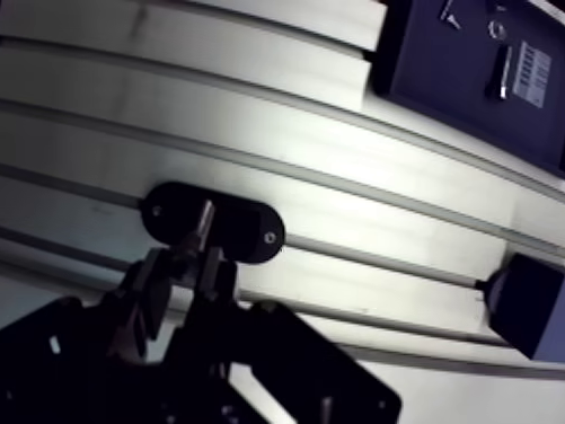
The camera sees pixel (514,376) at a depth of 0.36 m.
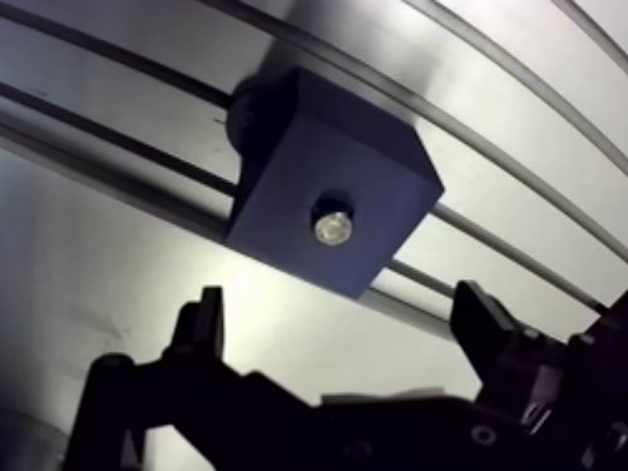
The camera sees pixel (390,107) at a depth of 0.26 m.
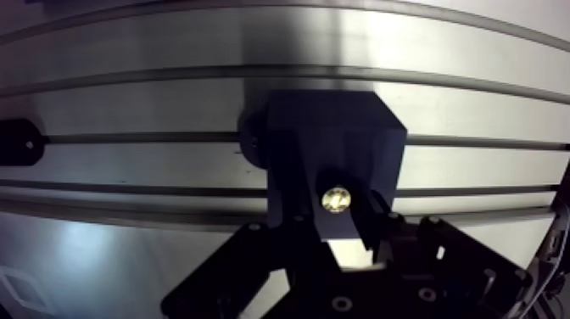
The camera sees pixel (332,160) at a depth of 0.17 m.
